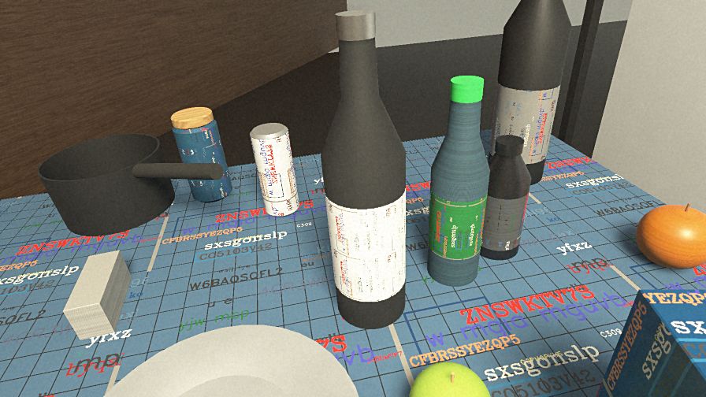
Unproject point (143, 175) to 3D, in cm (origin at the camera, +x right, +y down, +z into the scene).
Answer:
(-29.8, -3.3, 58.5)

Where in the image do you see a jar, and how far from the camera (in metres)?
(202, 149), 0.626 metres

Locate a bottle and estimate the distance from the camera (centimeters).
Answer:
[458, 189], 41.2 centimeters

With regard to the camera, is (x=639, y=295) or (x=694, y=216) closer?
(x=639, y=295)

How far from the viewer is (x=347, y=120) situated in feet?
1.096

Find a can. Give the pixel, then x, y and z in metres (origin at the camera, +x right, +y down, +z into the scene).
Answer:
(275, 168), at (-0.109, -0.042, 0.581)

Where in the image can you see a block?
(98, 295)

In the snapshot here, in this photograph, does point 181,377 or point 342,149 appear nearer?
point 342,149

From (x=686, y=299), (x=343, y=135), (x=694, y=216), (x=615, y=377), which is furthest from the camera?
(x=694, y=216)

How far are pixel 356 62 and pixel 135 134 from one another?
541mm

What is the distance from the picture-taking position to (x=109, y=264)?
0.483 metres

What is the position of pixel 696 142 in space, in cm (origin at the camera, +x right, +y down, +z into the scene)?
(59.9, -9.8, 72.1)

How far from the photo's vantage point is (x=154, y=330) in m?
0.451

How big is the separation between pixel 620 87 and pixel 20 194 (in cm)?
255.9

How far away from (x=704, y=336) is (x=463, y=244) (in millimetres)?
253

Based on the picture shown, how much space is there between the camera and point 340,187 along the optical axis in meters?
0.351

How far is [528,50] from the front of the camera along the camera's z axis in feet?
1.828

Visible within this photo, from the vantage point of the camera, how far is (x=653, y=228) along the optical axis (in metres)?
0.464

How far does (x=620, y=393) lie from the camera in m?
0.249

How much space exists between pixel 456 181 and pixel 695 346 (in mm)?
238

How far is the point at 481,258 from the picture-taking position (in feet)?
1.699
